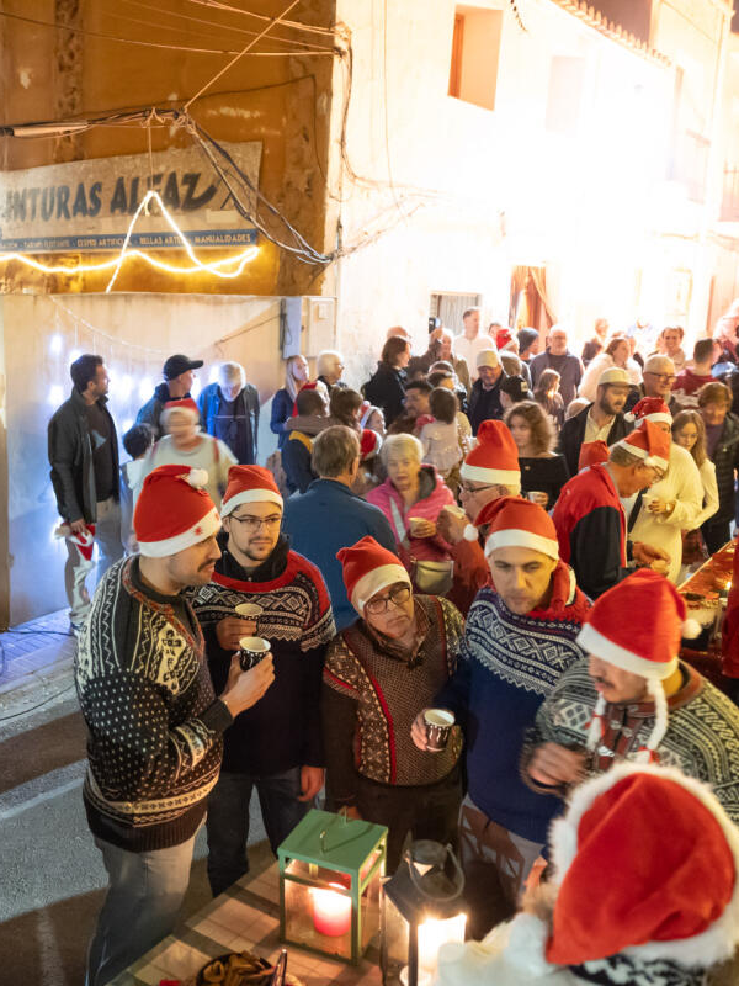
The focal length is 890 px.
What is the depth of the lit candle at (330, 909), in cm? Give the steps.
Edges: (330, 888), (330, 937)
Real span ≈ 13.7 cm
Span in pixels = 937 − 888 = 49 px
Distance = focal length × real span ÷ span in pixels = 890 × 13.7 ÷ 49 = 248.8 cm
